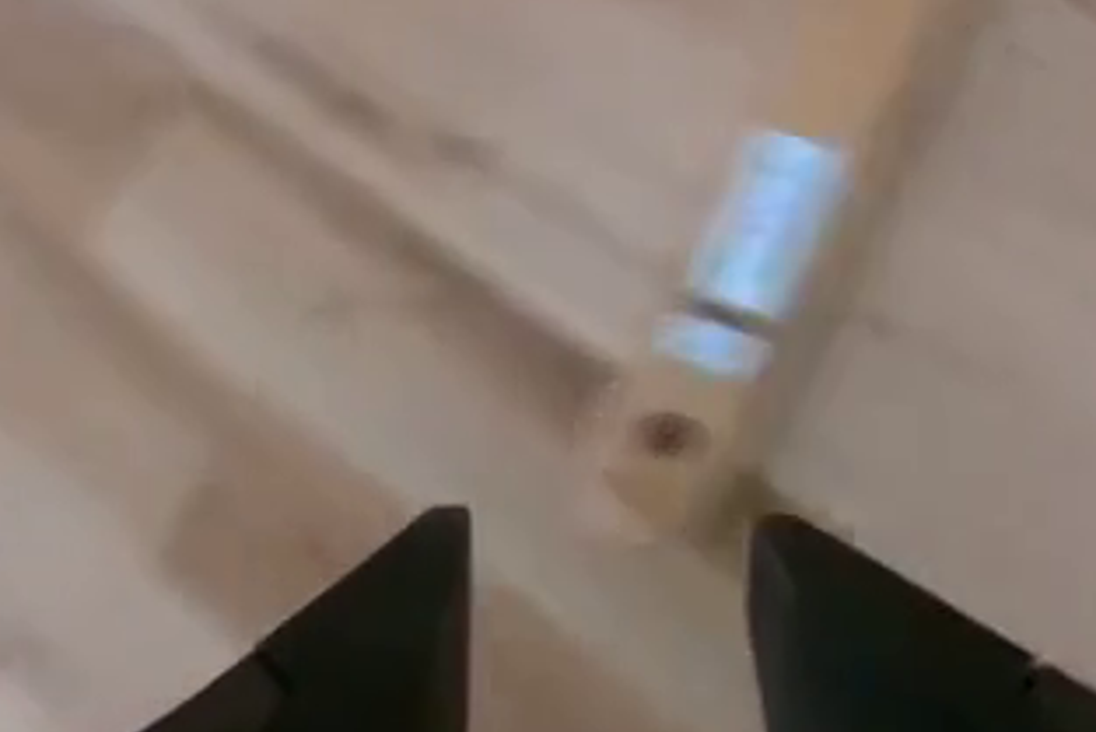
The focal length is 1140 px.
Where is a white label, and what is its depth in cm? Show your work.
Pixel: (754, 253)
Endpoints: (731, 305), (805, 142)
Apparent size = √((805 − 731)² + (305 − 142)²) = 179 px
Real size ≈ 3.0 cm
Depth = focal length × real size ÷ apparent size = 1140 × 3.0 ÷ 179 = 19.1 cm
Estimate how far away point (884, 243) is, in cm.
18.7
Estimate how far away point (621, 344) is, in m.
0.20
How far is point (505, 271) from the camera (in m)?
0.21
